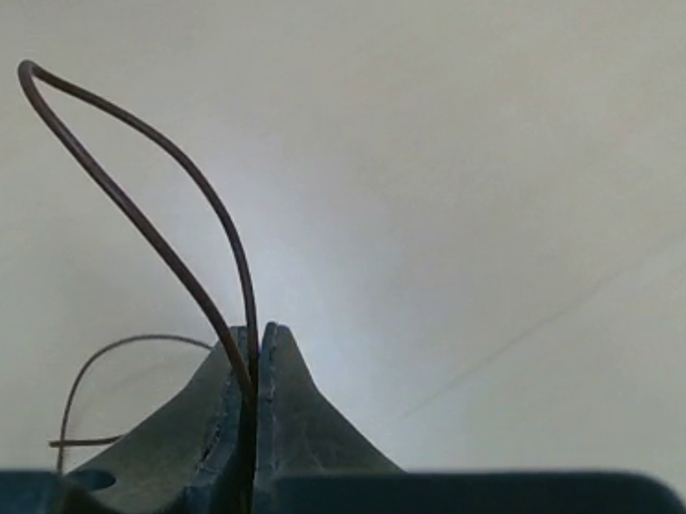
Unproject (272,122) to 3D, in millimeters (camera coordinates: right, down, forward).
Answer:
(-34, -63, 342)

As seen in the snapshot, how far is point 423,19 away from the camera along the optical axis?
35.9 cm

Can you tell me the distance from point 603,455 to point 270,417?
0.220 meters

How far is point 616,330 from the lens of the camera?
297 millimetres

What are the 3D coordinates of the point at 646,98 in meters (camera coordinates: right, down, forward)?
(0.135, -0.071, 0.335)

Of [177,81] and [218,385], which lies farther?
[177,81]

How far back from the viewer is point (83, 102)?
1.157ft

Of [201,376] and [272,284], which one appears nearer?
[201,376]

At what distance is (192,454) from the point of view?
0.268 feet

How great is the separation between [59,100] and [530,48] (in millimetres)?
231

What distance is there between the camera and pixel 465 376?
0.293 meters

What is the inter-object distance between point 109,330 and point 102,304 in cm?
1.3

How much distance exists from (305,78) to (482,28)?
8.8 cm

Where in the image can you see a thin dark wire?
(141, 179)

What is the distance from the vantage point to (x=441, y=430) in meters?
0.286

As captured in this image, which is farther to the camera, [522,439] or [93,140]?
[93,140]

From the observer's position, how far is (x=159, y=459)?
8.0 centimetres

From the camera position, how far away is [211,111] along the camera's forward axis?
34.6 centimetres
